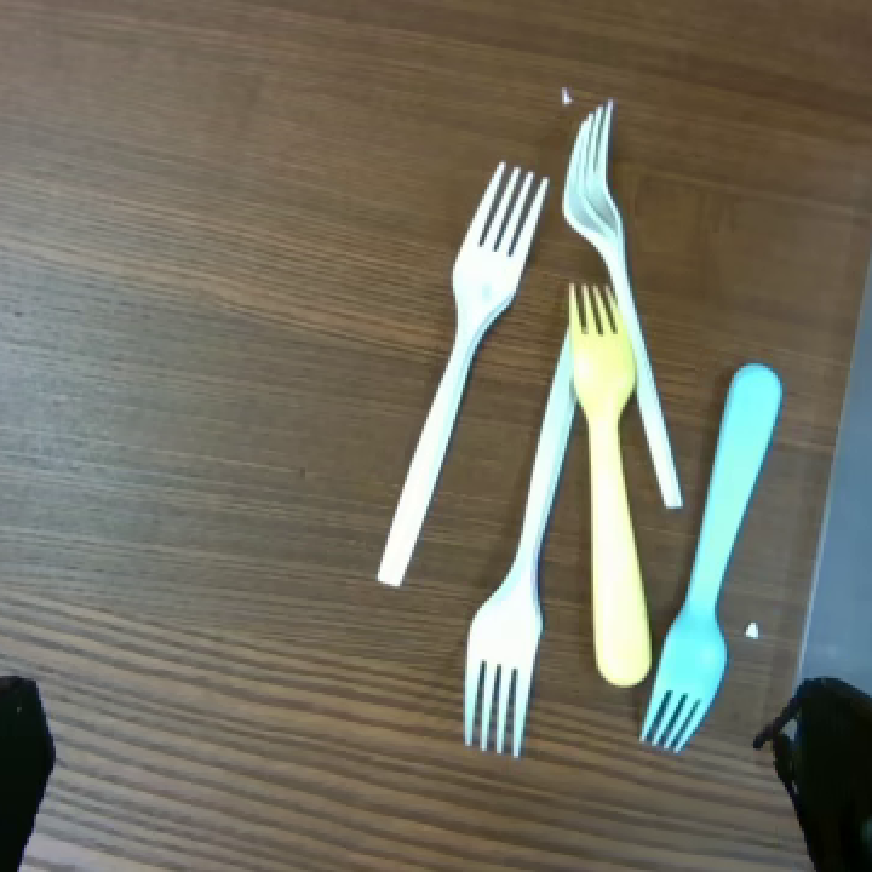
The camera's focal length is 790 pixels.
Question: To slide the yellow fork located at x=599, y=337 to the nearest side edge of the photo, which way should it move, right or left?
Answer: Right

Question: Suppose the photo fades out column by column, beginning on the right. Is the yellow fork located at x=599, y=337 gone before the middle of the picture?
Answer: Yes

